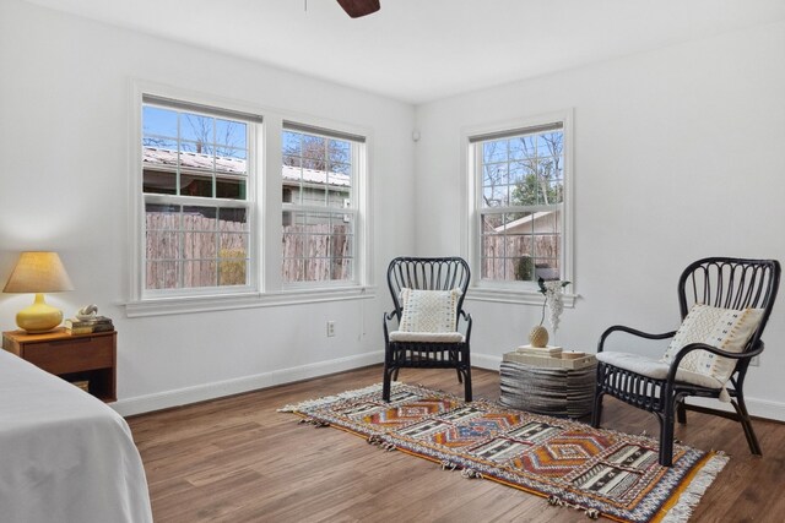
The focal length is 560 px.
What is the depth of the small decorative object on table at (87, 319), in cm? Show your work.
Opposite edges: (67, 325), (112, 321)
Physical size ≈ 25.8 cm
Size in pixels = √((112 - 67)² + (325 - 321)²) = 45 px
Distance = focal length · physical size / size in pixels = 560 · 25.8 / 45 = 321.1 cm
